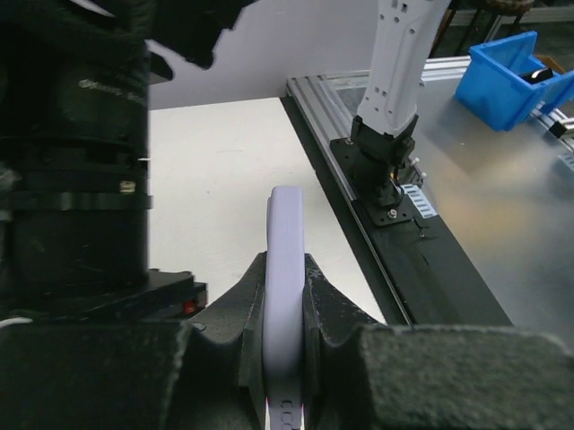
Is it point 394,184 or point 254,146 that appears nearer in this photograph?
point 394,184

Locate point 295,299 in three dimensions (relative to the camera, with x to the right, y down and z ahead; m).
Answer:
(0.002, 0.024, 0.105)

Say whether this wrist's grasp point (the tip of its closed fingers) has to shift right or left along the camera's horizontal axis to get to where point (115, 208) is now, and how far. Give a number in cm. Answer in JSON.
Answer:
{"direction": "left", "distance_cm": 6.4}

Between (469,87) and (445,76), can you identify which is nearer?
(469,87)

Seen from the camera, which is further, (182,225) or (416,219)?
(416,219)

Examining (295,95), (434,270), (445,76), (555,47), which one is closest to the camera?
(434,270)

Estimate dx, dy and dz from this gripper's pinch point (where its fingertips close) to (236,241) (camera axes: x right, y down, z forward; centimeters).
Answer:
(-7.3, 1.2, 35.4)

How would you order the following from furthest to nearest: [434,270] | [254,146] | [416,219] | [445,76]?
[445,76], [254,146], [416,219], [434,270]

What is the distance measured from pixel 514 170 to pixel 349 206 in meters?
0.352

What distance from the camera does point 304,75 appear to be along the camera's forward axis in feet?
2.496

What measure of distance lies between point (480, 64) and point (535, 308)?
1.604 ft

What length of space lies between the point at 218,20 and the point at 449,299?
1.529 ft

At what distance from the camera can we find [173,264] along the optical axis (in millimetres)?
471

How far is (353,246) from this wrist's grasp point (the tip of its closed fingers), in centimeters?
38.9

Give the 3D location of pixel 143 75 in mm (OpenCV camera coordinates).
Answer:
(-59, -59, 142)

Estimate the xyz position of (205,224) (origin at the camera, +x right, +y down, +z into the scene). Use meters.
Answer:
(-0.121, 0.005, 0.515)

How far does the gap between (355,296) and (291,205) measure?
0.372 m

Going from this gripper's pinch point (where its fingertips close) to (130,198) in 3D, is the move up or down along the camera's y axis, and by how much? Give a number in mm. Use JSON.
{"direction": "up", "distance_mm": 26}

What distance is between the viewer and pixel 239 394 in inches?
2.42

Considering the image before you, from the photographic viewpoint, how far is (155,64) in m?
0.157

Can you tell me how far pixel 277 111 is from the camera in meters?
0.691

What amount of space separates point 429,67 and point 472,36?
64.74 inches

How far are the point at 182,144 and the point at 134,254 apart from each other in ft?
1.654

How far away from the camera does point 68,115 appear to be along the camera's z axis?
12.1 cm

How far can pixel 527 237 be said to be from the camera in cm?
56.5

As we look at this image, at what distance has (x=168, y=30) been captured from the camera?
12.4 centimetres

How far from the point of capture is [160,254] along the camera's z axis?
47.9 cm
